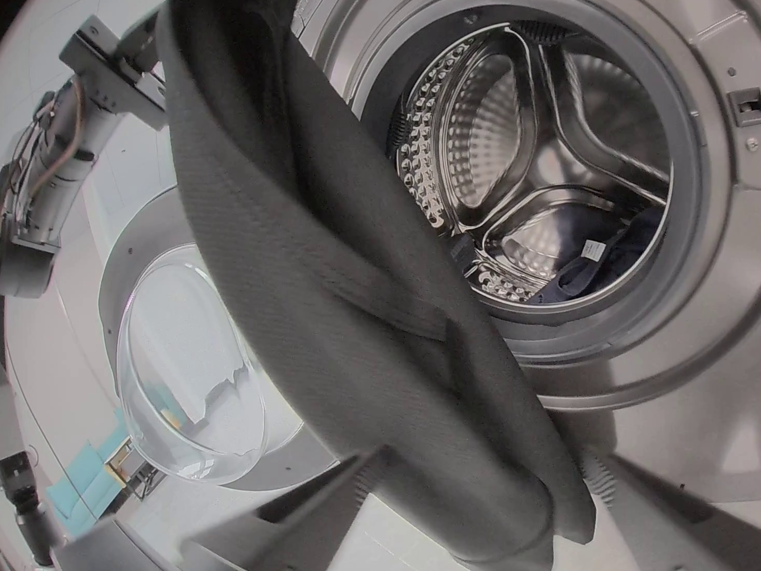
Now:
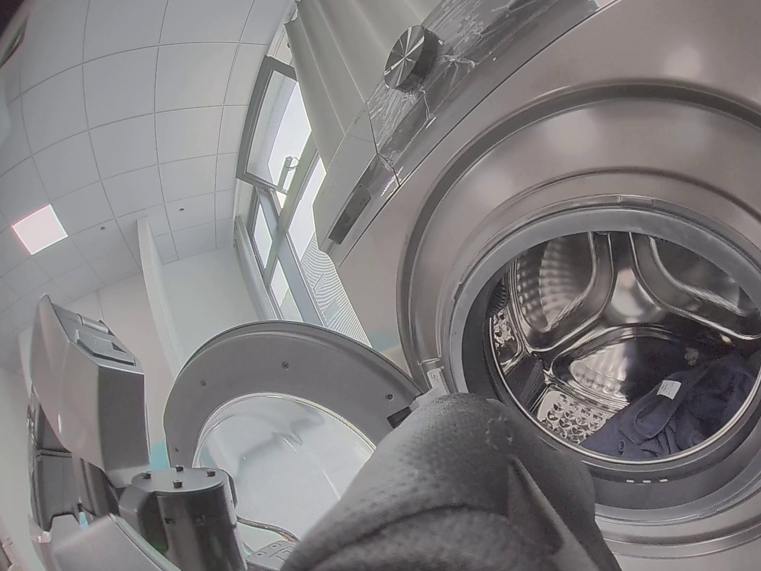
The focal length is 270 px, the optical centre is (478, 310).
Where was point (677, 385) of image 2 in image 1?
[601, 247]
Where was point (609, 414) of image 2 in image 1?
[536, 289]
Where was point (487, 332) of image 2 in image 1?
[392, 169]
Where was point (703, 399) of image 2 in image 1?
[626, 257]
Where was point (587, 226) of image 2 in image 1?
[448, 8]
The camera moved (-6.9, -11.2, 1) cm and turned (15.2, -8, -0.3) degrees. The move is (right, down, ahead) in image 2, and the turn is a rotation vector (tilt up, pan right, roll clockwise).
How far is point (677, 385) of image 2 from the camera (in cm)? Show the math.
Same point in image 1: (601, 247)
Lens distortion: too large to triangulate
Depth by eye ≈ 35.2 cm
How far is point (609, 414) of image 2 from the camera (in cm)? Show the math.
Same point in image 1: (536, 289)
Lens distortion: too large to triangulate
Depth by eye ≈ 50.7 cm
